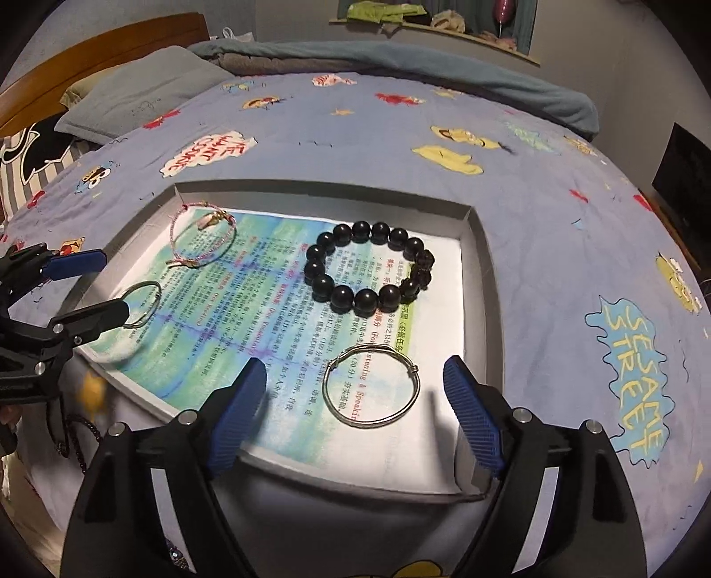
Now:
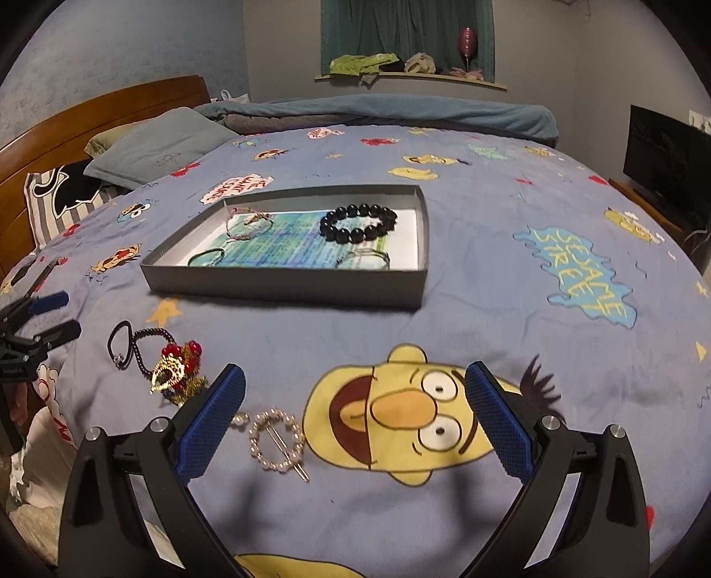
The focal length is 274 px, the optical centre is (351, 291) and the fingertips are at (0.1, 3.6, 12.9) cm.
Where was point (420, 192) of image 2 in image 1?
[476, 220]
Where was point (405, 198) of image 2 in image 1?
[447, 223]
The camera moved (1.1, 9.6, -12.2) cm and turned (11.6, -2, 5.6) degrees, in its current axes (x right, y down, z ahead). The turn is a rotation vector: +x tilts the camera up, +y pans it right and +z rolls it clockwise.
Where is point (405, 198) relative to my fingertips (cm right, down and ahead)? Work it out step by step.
Same point in image 1: (447, 223)
Lens distortion: small
Without the rotation = (447, 223) rotated by (-11.6, 2, -5.6) degrees = (450, 270)
Disparity in y = 270 - 198 = 72 px
Pixels from centre = 270 - 291 = -21 px
Depth = (focal length · move down - pixels from centre · move ahead) / disparity = (274 · 9.6 - (-21) · (-12.2)) / 72 = (2630.4 - 256.2) / 72 = 2374.2 / 72 = 33.0 cm
Right of the camera ≈ 6.8 cm
Down from the camera ≈ -11.7 cm
Offset = (right, down, depth) - fingertips = (6.8, -11.7, 33.0) - (0.1, 3.6, 12.9) = (6.7, -15.3, 20.1) cm
If I closed now, would that point be between the fingertips? no
